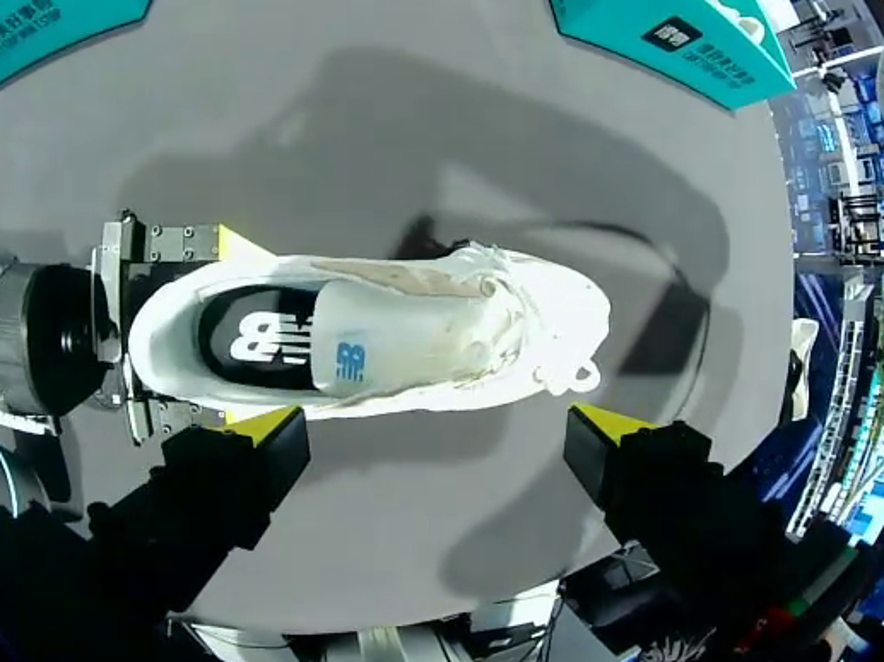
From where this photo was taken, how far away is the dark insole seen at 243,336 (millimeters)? 184 mm
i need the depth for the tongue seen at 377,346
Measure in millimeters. 163 mm
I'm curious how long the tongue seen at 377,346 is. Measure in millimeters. 87 mm
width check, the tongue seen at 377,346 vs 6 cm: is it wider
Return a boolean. False
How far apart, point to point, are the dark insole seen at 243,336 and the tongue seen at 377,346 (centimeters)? 8.5 cm
